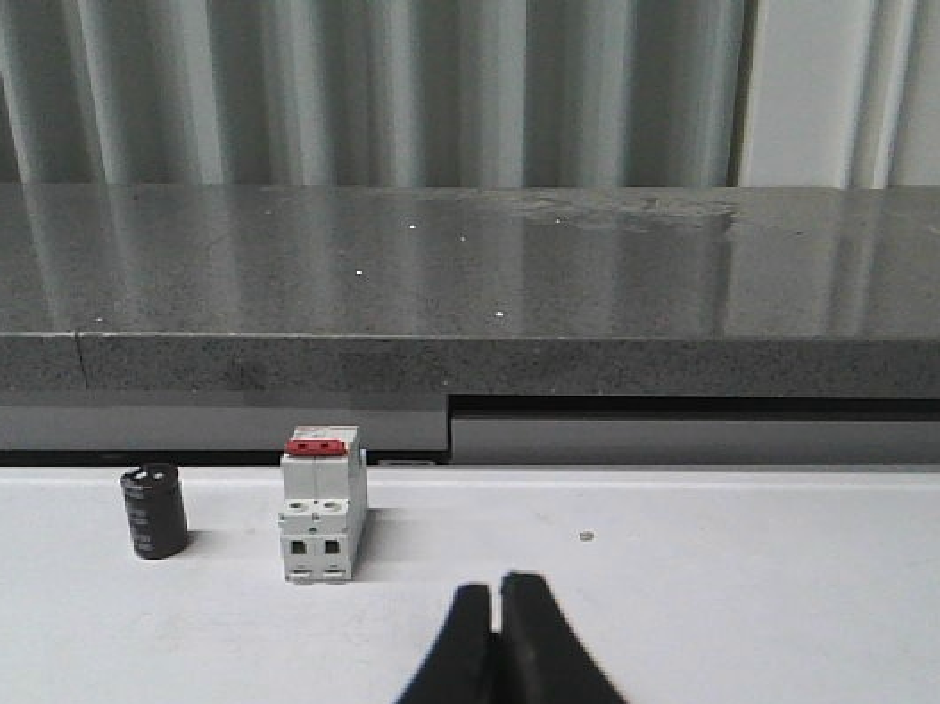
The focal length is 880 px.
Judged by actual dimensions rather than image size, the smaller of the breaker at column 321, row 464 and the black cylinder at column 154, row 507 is the black cylinder.
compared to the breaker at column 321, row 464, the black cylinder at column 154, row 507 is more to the left in this shot.
